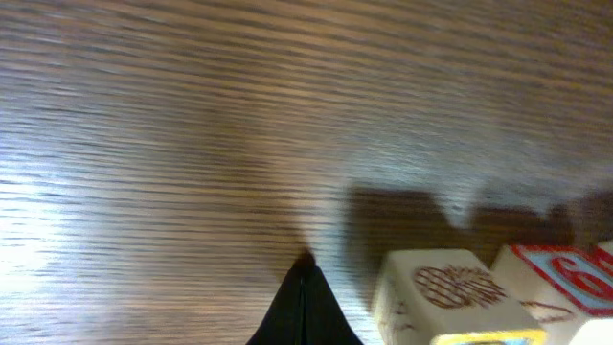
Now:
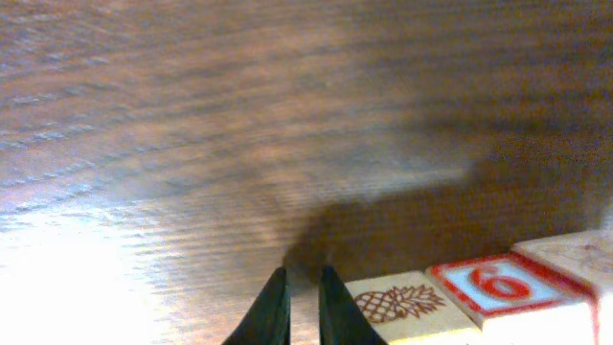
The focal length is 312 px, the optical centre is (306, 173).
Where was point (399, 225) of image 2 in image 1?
[567, 80]
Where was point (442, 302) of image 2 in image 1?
moved
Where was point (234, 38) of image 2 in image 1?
out of view
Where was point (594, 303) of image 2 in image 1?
out of view
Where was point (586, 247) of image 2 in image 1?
out of view
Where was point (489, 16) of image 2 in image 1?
out of view
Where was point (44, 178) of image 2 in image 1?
out of view
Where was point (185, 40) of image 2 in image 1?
out of view
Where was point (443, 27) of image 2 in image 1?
out of view
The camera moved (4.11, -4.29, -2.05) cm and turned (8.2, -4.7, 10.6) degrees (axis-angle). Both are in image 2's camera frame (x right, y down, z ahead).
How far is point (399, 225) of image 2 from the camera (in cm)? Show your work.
In image 1: (567, 80)
Lens distortion: small
Corrected for the turn = (567, 80) rotated by (-8.2, 4.7, -10.6) degrees = (582, 72)
Parallax in x = 582 − 399 = 183 px
Pixels from centre = 582 − 306 = 276 px
Depth = (focal length × move right − pixels from centre × move ahead) / parallax = (312 × 4.11 − 276 × (-2.05)) / 183 = (1282.32 − (-565.8)) / 183 = 1848.12 / 183 = 10.1 cm
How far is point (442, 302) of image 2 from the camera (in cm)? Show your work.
In image 1: it moved, so can't triangulate
Depth ≈ 8.8 cm
